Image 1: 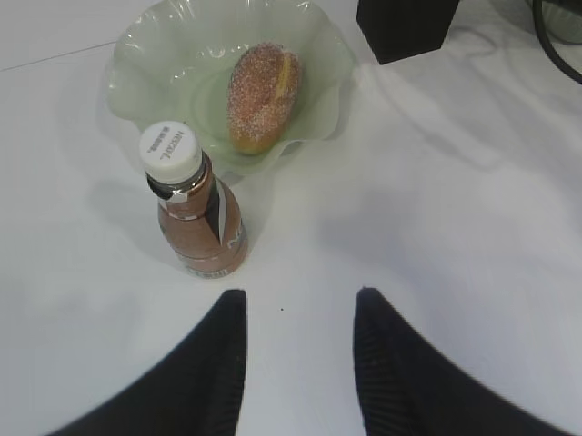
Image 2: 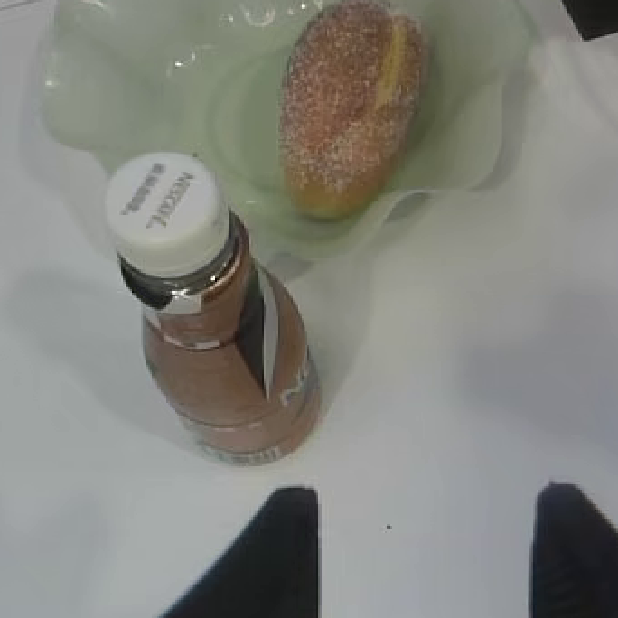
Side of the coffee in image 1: left.
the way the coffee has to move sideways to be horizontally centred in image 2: right.
